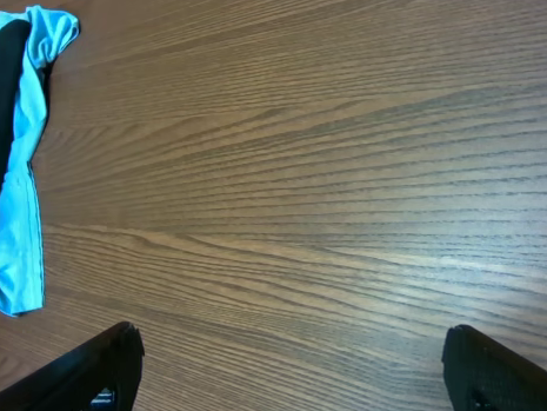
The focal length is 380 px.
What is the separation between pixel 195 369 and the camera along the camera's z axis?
1.088 ft

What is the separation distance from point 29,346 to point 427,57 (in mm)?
515

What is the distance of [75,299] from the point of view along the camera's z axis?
1.410 ft

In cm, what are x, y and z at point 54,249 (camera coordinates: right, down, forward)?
(-26.1, 5.2, 46.7)

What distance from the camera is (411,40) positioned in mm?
293

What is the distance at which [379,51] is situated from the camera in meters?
0.30

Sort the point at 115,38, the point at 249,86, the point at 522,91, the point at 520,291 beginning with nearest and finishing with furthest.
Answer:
the point at 520,291, the point at 522,91, the point at 249,86, the point at 115,38

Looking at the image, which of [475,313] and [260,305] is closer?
[475,313]

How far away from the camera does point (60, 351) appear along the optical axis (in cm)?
42.5

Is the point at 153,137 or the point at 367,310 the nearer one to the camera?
the point at 367,310

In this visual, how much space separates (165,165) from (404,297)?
269 millimetres

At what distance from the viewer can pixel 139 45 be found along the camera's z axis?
0.47 meters

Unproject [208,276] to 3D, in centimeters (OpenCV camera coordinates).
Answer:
(-5.7, 6.3, 34.5)

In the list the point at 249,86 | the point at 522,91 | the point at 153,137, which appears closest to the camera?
the point at 522,91

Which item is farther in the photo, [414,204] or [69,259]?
[69,259]

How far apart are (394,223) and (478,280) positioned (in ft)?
0.22

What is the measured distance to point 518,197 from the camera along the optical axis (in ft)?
0.77

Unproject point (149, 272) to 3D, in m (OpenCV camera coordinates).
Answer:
(-0.121, 0.066, 0.382)

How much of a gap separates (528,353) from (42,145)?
584 millimetres

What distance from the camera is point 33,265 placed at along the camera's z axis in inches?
18.75

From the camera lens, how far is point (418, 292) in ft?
0.83

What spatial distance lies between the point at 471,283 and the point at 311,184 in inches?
5.44

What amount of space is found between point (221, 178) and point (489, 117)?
22.7cm
